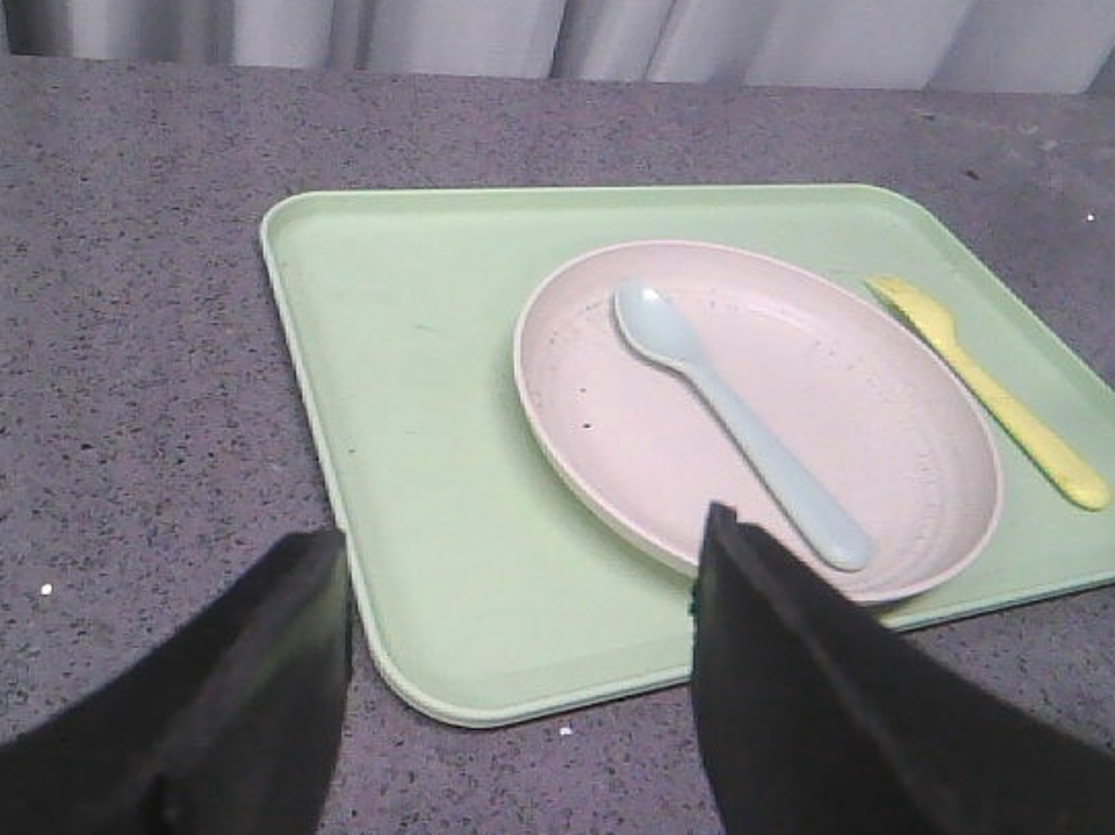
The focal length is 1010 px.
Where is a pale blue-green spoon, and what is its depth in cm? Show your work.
Location: (737, 424)
Edge pixels: (617, 287), (866, 564)
Size in the image = sqrt((866 - 617)^2 + (564 - 287)^2) = 372 px
Physical size ≈ 15.9 cm
Depth = focal length * physical size / size in the image = 1010 * 15.9 / 372 = 43.2 cm
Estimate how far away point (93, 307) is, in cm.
40.1
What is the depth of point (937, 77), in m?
0.780
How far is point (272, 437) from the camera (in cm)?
37.1
